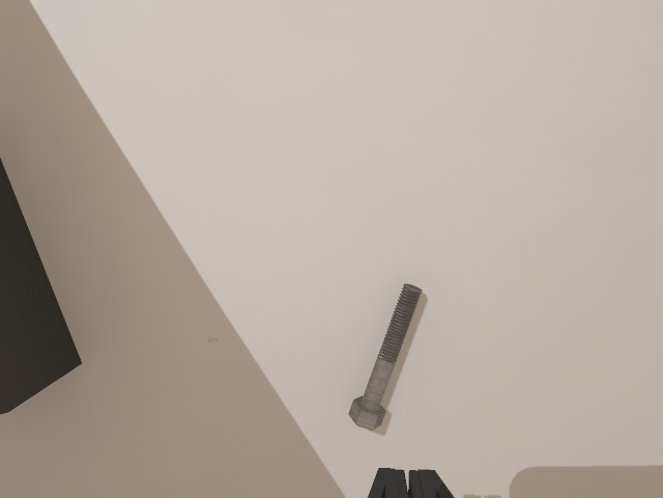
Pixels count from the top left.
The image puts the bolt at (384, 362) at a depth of 5.7 inches.
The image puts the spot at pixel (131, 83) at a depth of 5.8 inches.
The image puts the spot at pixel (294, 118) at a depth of 5.7 inches.
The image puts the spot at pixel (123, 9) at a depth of 5.6 inches.
